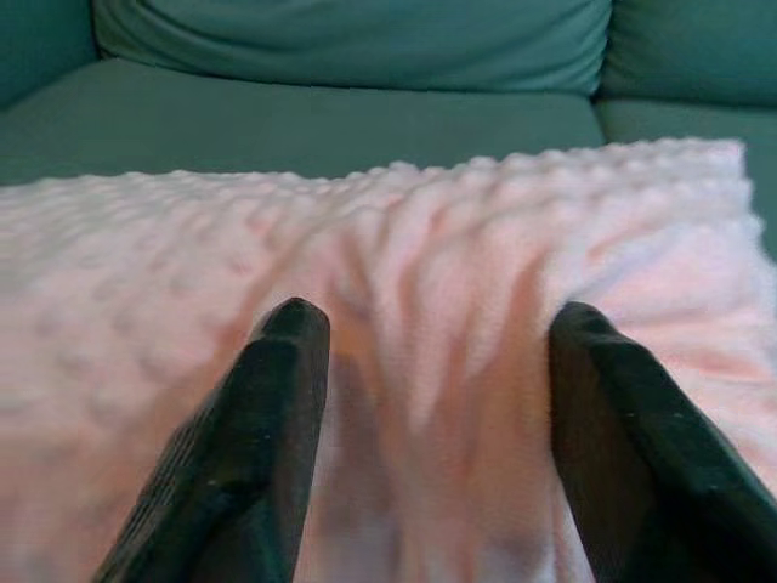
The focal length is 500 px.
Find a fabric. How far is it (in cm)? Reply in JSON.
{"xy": [452, 45], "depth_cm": 45.8}
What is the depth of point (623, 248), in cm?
11.5
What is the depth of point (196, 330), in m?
0.131
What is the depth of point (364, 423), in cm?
10.4
